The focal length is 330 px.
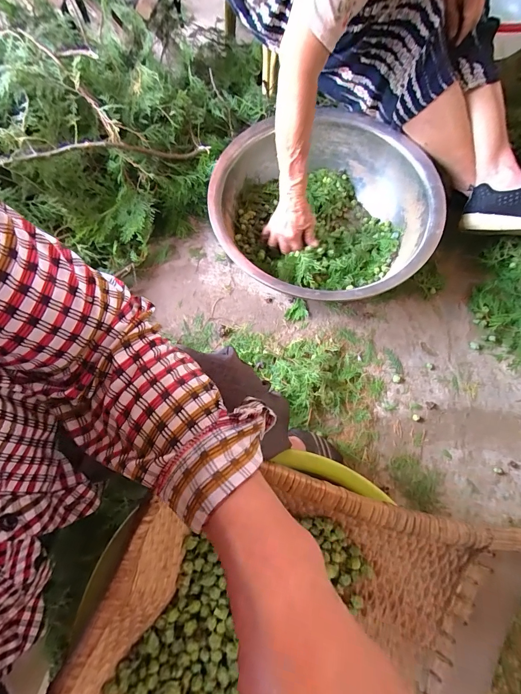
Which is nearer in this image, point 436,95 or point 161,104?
point 436,95

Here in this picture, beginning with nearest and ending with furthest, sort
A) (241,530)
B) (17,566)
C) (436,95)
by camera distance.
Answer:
1. (241,530)
2. (17,566)
3. (436,95)

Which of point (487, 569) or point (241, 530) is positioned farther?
point (487, 569)

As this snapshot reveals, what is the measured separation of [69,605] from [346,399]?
0.56 meters

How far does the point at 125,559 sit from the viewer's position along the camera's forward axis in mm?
369

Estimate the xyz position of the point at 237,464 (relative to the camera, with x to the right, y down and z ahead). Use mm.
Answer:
(-12, 65, 185)

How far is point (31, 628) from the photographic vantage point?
353 mm

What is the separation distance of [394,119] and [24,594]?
92.3cm

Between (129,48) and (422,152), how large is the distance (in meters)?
0.72

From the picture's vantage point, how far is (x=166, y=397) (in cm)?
20.7

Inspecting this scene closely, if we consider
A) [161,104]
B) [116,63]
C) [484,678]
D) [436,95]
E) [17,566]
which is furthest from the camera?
[116,63]

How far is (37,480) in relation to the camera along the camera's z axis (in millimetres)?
270

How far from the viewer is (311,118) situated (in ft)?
2.01

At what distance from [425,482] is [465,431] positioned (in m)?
0.13

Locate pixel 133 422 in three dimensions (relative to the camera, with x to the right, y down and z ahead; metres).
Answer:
(-0.079, 0.047, 0.207)

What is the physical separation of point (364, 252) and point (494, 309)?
11.78 inches

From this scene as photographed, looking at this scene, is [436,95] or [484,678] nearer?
[484,678]

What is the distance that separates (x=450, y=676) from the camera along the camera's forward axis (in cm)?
38.5

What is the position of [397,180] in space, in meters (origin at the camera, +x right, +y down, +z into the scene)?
(0.302, -0.367, 0.728)

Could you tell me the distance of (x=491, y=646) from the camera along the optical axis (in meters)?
0.38

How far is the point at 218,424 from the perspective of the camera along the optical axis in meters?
0.19

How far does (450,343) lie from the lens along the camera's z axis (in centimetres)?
71.3

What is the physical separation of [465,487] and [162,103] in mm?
955
